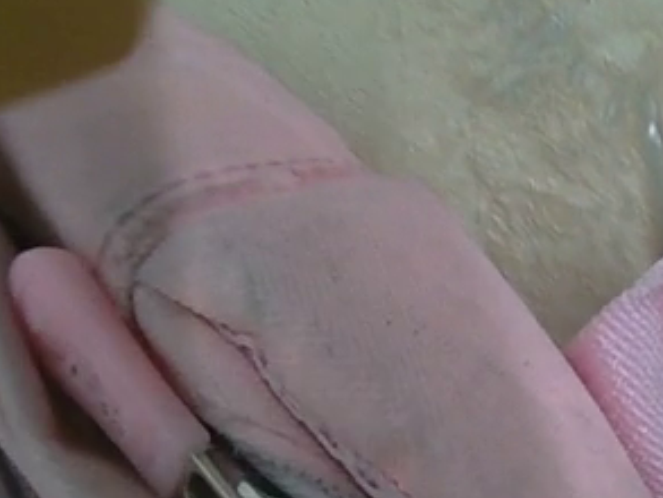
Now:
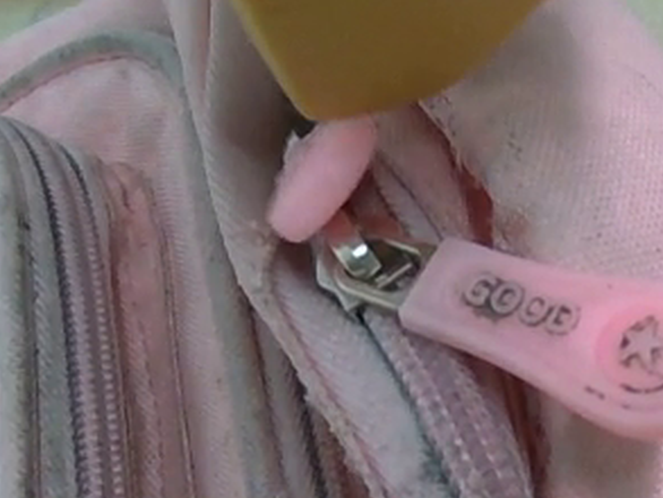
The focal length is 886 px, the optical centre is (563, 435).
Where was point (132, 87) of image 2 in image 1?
out of view
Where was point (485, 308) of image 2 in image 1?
moved
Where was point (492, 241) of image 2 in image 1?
moved
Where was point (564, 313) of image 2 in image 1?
moved
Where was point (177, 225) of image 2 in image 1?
out of view
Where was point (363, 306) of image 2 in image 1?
moved
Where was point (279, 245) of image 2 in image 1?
moved
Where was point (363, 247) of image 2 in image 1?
moved
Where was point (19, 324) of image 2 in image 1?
out of view
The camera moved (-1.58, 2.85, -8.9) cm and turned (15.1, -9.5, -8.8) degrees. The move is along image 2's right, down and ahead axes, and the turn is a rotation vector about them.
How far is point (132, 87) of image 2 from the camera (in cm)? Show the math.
In image 1: out of view, so can't triangulate
Estimated depth ≈ 15.3 cm
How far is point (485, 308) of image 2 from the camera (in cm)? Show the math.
In image 1: it moved, so can't triangulate
Estimated depth ≈ 7.8 cm
